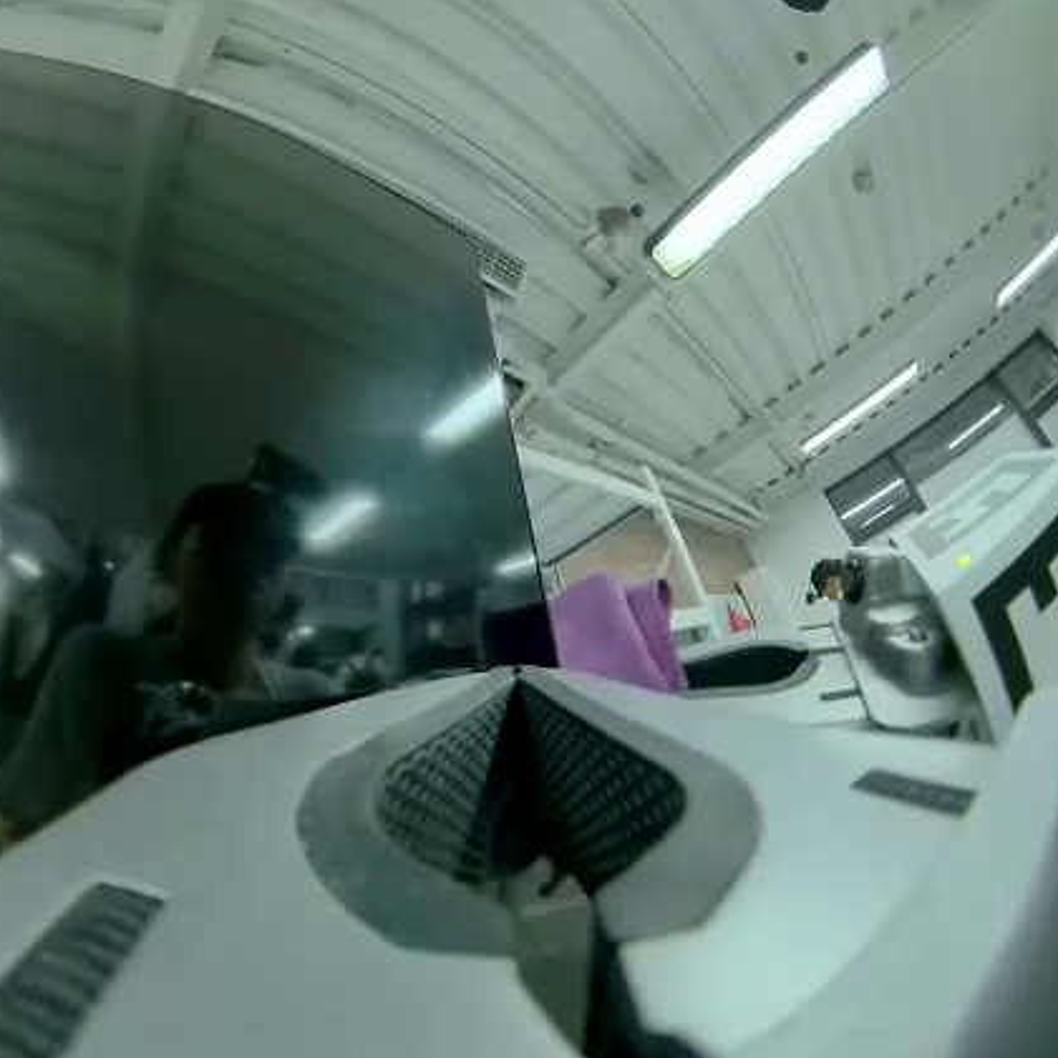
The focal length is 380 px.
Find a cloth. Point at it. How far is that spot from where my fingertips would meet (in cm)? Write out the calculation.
Where the fingertips would meet: at (535, 656), depth ~ 11.0 cm
Cloth: at (613, 625), depth ~ 13.7 cm
Forward = object depth - fingertip depth = 13.7 - 11.0 = 2.7 cm
Right of the fingertips ~ 3.2 cm
Down from the fingertips ~ 0.1 cm
Total distance = sqrt(forward**2 + right**2 + down**2) = sqrt(2.7**2 + 3.2**2 + 0.1**2) = 4.2 cm
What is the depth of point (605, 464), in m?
2.241
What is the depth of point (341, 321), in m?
0.170
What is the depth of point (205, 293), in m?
0.125
